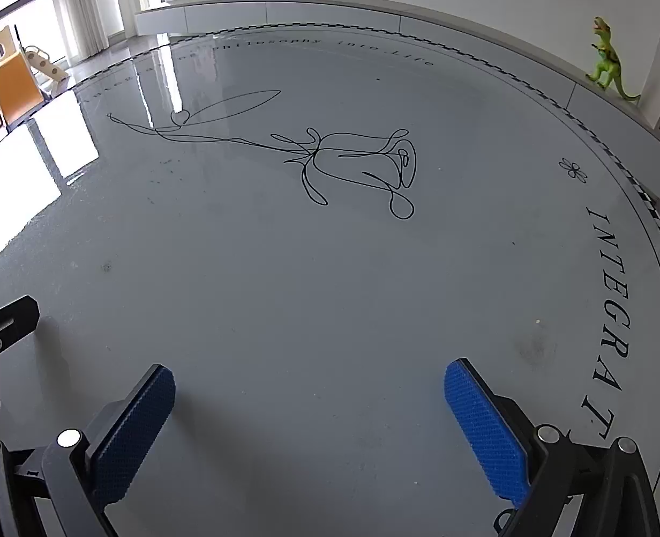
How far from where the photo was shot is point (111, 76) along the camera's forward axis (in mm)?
322

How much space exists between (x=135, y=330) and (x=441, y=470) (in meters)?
0.13

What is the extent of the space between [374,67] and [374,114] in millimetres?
117

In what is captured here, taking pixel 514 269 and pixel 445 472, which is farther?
pixel 514 269

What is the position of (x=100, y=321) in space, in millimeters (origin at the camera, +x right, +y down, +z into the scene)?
(-99, 22, 116)

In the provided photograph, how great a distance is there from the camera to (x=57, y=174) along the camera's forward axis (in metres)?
0.18

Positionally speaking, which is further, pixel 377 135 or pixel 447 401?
pixel 377 135

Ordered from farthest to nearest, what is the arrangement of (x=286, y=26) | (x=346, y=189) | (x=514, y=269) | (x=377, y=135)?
(x=286, y=26)
(x=377, y=135)
(x=346, y=189)
(x=514, y=269)

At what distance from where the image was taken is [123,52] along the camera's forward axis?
193.8cm

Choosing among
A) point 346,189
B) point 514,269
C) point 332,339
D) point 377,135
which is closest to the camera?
point 332,339

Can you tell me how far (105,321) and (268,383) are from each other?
0.255 ft

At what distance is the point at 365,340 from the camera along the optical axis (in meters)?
0.12

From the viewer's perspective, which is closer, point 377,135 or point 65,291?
point 65,291

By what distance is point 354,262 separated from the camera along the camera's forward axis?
0.458ft

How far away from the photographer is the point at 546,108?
0.28m

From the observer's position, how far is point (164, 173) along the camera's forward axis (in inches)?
6.98

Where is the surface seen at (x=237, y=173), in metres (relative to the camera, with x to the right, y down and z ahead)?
(-0.052, -0.054, 0.175)

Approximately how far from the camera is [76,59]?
6.430ft

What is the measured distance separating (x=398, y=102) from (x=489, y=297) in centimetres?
18.3

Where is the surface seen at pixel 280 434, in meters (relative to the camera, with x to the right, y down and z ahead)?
(-0.015, 0.054, 0.096)

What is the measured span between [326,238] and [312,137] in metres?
0.09

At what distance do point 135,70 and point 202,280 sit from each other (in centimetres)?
39.1

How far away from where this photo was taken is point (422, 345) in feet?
0.39
